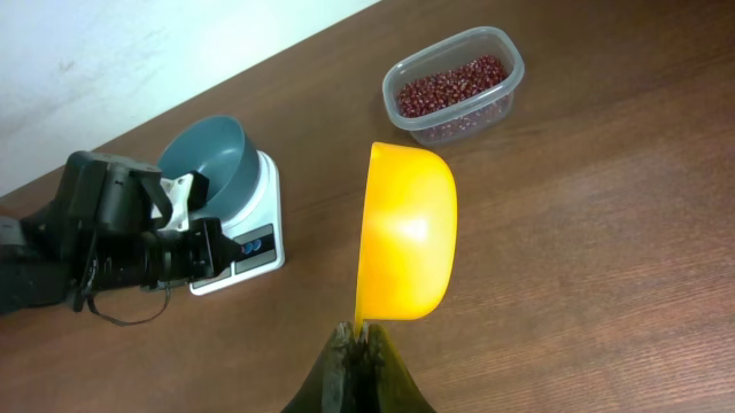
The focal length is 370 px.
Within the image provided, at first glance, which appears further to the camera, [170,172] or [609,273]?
[170,172]

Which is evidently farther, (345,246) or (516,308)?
(345,246)

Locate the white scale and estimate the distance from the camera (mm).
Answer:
(267, 224), 518 mm

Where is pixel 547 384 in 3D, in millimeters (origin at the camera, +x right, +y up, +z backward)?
(161, -158, -325)

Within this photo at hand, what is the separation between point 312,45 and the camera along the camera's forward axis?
2.383ft

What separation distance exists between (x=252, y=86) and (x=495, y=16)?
1.520 ft

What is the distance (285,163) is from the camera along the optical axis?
594mm

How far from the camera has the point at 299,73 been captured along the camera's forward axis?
0.699 meters

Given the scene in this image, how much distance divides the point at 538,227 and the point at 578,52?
0.833ft

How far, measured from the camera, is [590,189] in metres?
0.388

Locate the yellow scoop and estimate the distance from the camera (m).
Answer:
(409, 234), 0.095 m

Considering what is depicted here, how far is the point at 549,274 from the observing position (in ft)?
1.201

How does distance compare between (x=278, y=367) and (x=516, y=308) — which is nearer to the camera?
(x=516, y=308)

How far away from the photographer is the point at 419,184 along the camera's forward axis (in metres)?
0.098

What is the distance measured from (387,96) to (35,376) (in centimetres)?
70.3

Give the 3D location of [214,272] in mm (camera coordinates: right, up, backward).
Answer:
(-164, -73, -406)

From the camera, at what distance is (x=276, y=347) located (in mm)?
448

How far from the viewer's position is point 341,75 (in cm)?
64.6

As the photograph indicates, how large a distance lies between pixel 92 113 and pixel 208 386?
689mm
